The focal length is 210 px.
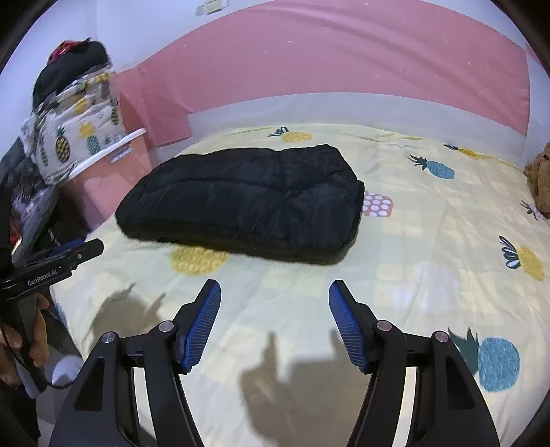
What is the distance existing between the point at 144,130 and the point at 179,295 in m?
0.792

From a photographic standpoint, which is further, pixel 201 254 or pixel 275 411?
pixel 201 254

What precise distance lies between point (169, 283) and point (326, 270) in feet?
0.809

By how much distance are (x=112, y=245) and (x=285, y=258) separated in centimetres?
41.2

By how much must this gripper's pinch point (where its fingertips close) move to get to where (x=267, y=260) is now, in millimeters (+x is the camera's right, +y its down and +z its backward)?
(-9, 8, -199)

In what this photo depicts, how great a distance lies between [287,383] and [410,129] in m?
0.887

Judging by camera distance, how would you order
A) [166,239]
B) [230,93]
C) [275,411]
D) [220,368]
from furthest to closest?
[230,93], [166,239], [220,368], [275,411]

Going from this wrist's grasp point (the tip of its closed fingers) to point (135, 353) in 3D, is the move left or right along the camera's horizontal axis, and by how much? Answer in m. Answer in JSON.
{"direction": "left", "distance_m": 0.054}

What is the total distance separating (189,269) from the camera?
33.2 cm

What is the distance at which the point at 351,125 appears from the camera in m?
0.716

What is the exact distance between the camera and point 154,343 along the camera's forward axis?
6.1 cm

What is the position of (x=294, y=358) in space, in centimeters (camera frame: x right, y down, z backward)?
(2.5, 14.2, -20.6)

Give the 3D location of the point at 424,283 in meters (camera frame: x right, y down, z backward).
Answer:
(0.223, 0.076, -0.248)

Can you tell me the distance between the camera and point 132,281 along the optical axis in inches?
12.35

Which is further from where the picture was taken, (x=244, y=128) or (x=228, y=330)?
(x=244, y=128)

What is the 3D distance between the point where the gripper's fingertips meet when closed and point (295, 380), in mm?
137

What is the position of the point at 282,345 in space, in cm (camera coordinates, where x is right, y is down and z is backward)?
(1.1, 13.2, -22.1)

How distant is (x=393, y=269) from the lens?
10.98 inches

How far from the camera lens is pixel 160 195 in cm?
34.9

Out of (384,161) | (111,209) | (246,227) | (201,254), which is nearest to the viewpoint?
(246,227)

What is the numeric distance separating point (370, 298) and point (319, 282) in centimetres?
7.5

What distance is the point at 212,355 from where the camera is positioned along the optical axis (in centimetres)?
21.6

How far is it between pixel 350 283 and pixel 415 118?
74.2 cm

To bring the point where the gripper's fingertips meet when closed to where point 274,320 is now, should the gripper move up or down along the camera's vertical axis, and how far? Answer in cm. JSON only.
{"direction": "down", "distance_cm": 7.4}

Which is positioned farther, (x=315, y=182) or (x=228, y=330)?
(x=315, y=182)

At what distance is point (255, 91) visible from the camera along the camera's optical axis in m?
0.765

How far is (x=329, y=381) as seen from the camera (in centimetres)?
17.9
